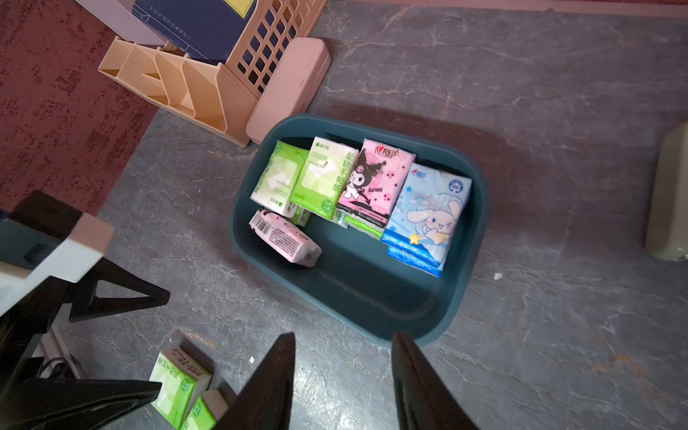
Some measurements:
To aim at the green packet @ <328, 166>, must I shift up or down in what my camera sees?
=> Up
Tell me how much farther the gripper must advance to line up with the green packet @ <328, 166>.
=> About 18.1 centimetres
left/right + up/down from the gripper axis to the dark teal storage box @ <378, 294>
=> 4.0 centimetres right and 10.1 centimetres down
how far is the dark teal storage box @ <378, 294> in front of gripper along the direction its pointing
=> About 12.9 centimetres
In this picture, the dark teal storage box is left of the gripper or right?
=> Right
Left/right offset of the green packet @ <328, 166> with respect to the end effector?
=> 1.4 centimetres left
